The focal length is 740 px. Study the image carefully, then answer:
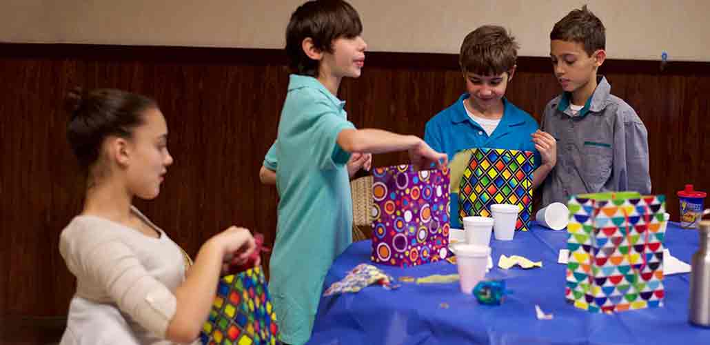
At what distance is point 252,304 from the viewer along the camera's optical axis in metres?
1.57

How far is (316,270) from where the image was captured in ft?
6.80

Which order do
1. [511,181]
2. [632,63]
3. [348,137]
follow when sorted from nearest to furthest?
[348,137], [511,181], [632,63]

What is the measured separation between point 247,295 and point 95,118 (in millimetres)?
475

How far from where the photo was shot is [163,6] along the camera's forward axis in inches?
159

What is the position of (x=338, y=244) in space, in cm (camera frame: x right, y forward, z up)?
(-5, 214, -21)

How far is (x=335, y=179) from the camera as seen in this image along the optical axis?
6.95ft

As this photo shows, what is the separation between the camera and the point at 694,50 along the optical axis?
13.3 ft

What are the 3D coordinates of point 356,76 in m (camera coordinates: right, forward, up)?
(0.00, 2.27, 0.29)

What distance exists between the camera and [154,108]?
1.57 m

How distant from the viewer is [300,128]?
209cm

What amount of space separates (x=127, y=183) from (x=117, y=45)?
2.72 metres

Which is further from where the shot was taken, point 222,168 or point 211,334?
point 222,168

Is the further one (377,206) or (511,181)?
(511,181)

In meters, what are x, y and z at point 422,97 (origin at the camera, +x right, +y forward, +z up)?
(0.37, 4.08, 0.41)

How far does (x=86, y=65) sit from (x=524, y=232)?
8.93 ft

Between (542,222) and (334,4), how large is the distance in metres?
0.98

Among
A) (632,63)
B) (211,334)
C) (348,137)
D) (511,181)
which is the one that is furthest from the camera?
(632,63)

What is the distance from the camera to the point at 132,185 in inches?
60.2

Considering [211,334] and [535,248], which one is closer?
[211,334]

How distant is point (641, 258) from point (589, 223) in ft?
0.46

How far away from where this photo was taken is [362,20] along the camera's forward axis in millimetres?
4008

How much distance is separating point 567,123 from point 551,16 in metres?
1.46
